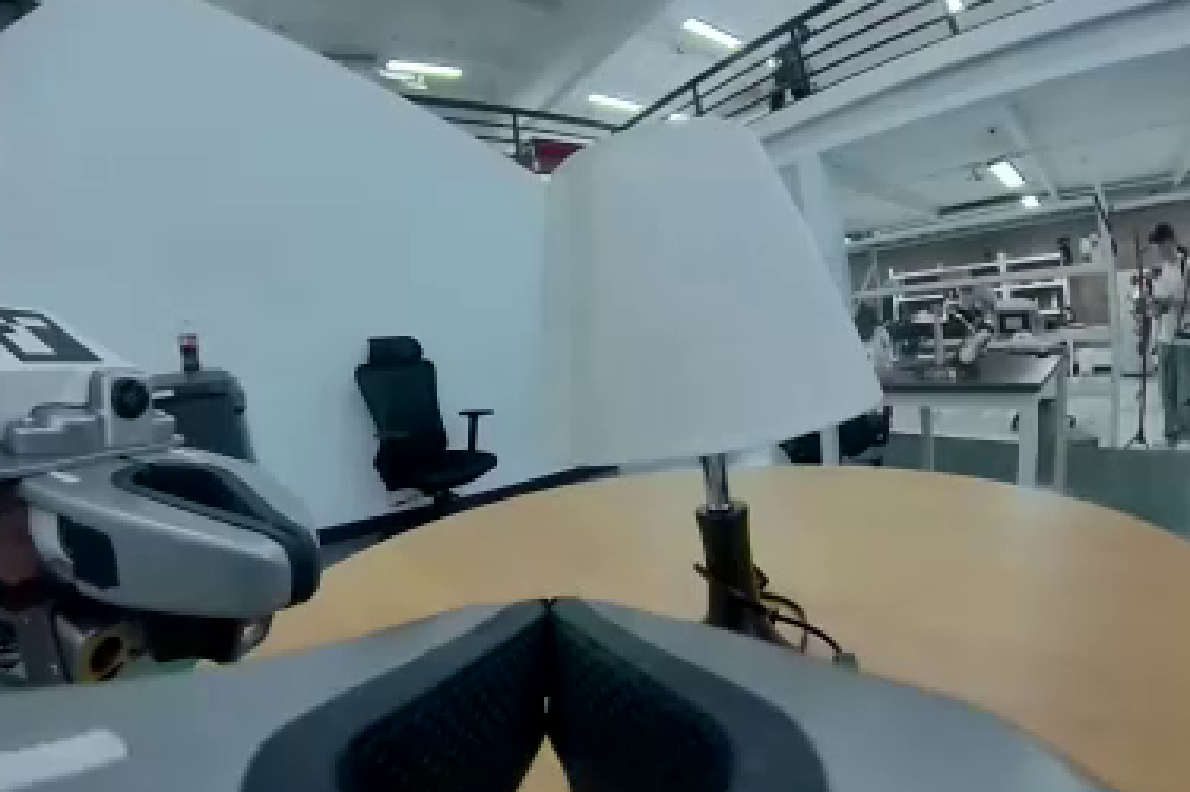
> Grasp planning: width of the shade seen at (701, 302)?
It measures about 0.133 m.
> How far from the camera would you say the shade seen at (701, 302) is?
About 0.192 m from the camera.
